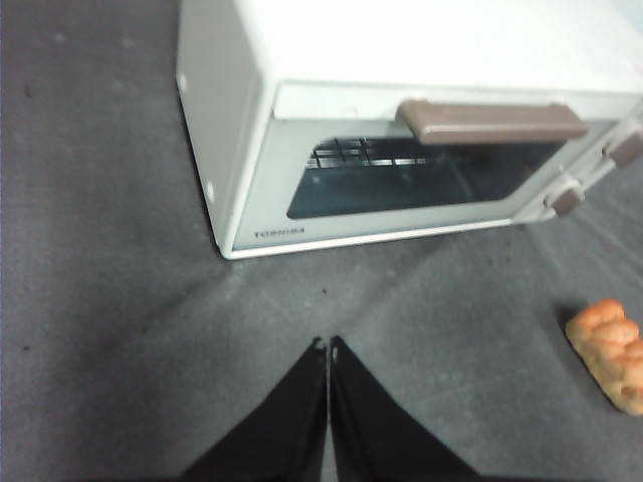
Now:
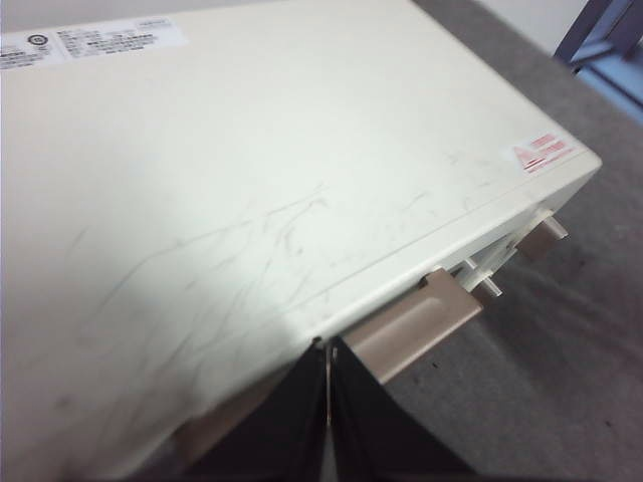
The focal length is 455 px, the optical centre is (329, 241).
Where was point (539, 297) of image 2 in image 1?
[607, 249]
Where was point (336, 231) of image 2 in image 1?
[509, 45]
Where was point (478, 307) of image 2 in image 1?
[588, 127]
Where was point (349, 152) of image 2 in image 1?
[521, 16]
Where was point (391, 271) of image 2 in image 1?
[540, 76]
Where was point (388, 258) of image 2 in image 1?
[539, 70]
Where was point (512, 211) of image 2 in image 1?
[625, 86]
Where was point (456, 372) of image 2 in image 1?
[525, 269]
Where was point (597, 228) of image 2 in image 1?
out of view
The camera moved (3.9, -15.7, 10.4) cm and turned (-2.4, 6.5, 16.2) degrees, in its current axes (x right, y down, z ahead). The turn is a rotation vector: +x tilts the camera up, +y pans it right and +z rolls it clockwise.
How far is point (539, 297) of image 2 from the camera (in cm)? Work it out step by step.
In image 1: (607, 249)
Lens distortion: small
Without the rotation = (607, 249) rotated by (2.4, -6.5, -16.2) degrees = (531, 164)
Disparity in y = 164 - 297 = -133 px
Pixels from centre = 164 - 241 = -77 px
Depth = (focal length * move down - pixels from centre * move ahead) / disparity = (455 * (-15.7) - (-77) * 10.4) / (-133) = (-7143.5 - (-800.8)) / (-133) = -6342.7 / (-133) = 47.7 cm
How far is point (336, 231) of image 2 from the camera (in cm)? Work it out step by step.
In image 1: (509, 45)
Lens distortion: small
Without the rotation = (509, 45) rotated by (2.4, -6.5, -16.2) degrees = (393, -7)
Disparity in y = -7 - 231 = -238 px
Pixels from centre = -7 - 241 = -248 px
Depth = (focal length * move down - pixels from centre * move ahead) / disparity = (455 * (-15.7) - (-248) * 10.4) / (-238) = (-7143.5 - (-2579.2)) / (-238) = -4564.3 / (-238) = 19.2 cm
